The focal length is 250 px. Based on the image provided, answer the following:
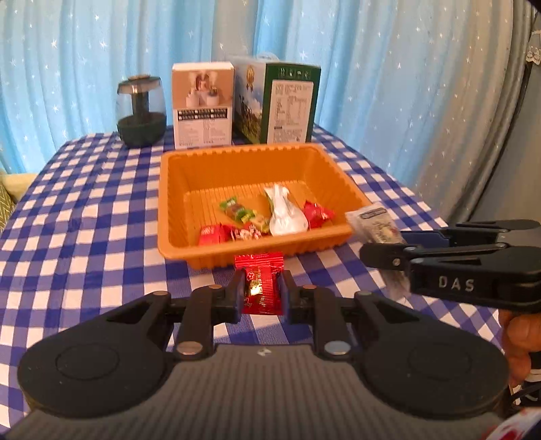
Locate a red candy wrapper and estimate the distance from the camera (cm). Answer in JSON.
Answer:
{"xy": [260, 284], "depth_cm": 14.7}

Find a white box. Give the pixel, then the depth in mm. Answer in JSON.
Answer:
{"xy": [202, 105], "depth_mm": 500}

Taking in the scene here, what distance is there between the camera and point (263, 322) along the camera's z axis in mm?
250

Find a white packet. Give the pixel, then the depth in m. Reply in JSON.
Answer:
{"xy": [286, 215], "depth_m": 0.350}

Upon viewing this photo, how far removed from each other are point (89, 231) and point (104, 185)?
121 millimetres

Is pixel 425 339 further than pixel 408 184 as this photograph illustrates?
No

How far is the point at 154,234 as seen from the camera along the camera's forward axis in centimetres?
33.1

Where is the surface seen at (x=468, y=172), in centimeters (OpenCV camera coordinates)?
(98.5, -20.2, 90.5)

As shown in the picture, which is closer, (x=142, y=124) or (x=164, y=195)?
(x=164, y=195)

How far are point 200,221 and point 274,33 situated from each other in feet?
2.278

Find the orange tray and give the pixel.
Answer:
[176,237]

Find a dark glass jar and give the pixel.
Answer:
(141, 112)

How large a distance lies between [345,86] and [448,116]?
0.549m

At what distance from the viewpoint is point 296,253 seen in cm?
33.1

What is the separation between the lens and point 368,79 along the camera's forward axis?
0.744 metres

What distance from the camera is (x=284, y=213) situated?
351 mm

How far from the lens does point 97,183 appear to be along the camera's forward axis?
40.5 centimetres

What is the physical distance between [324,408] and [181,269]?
278 mm

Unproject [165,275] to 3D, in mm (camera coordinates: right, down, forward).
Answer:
(-118, 74, 282)

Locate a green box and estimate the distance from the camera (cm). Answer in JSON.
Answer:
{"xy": [281, 102], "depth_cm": 47.0}

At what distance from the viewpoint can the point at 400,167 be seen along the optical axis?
97.8 cm

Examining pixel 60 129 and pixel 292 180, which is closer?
pixel 292 180

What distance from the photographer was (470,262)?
9.7cm
